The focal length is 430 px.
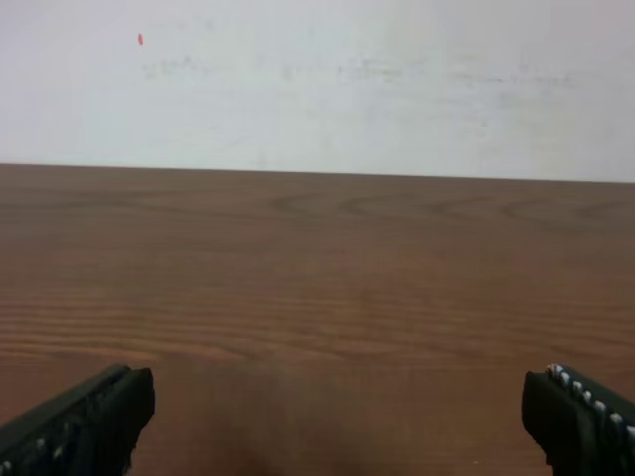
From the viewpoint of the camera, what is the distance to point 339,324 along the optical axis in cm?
35.0

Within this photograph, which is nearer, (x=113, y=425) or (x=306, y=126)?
(x=113, y=425)

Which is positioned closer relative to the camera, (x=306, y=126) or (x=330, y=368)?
(x=330, y=368)

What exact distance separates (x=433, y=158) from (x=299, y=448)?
0.440 metres

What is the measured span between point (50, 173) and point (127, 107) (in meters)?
0.134

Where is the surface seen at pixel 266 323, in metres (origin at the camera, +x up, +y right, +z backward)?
(-0.069, -0.040, -0.349)

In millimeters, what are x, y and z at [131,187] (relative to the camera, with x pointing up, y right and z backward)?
(63, -230, -547)

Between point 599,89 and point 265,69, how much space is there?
43.7 centimetres

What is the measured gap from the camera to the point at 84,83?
1.784 ft

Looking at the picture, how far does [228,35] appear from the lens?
1.668 ft

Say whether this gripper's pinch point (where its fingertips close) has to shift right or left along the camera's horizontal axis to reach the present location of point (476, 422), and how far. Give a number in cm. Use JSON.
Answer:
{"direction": "right", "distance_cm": 10.0}

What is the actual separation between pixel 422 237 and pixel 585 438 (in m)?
0.399

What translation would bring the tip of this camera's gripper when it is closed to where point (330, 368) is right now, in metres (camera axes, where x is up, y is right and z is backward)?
(-0.061, 0.005, -0.217)

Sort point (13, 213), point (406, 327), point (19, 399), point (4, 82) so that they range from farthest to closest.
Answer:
point (4, 82), point (13, 213), point (406, 327), point (19, 399)

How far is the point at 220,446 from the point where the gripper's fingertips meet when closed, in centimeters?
19.8

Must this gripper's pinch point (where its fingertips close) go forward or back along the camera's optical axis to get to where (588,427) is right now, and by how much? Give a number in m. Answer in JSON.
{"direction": "back", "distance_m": 0.019}

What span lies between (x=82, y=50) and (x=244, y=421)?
0.482 m

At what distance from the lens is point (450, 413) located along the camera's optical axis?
28.0 cm

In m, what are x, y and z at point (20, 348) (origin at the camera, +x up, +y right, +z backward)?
(-0.080, -0.215, -0.323)

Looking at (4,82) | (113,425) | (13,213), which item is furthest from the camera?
(4,82)

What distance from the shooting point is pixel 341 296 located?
1.249ft

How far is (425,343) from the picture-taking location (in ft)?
1.096

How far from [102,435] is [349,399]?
0.226 meters

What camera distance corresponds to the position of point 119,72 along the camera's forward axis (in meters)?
0.534

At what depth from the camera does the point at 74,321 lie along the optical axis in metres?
0.347

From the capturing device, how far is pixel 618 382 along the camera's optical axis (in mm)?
303
